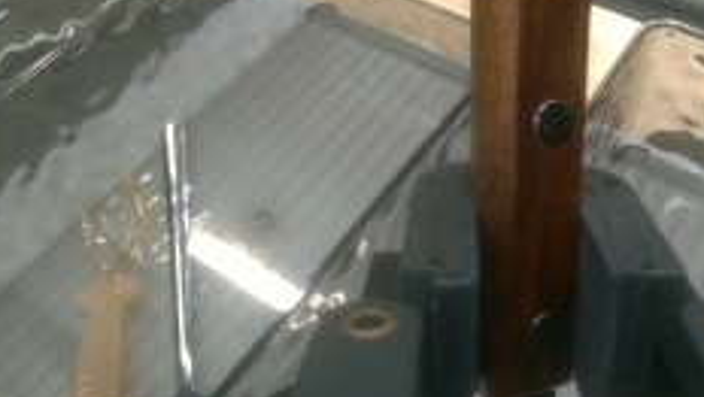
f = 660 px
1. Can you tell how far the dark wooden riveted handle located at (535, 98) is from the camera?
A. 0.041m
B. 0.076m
B
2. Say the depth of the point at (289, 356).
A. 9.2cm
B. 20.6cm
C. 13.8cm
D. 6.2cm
B
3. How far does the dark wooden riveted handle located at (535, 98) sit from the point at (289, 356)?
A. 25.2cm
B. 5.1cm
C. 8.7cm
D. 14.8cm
D
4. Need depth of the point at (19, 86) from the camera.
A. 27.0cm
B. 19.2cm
A
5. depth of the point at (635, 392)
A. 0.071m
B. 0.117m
A
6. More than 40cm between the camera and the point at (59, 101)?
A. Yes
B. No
B
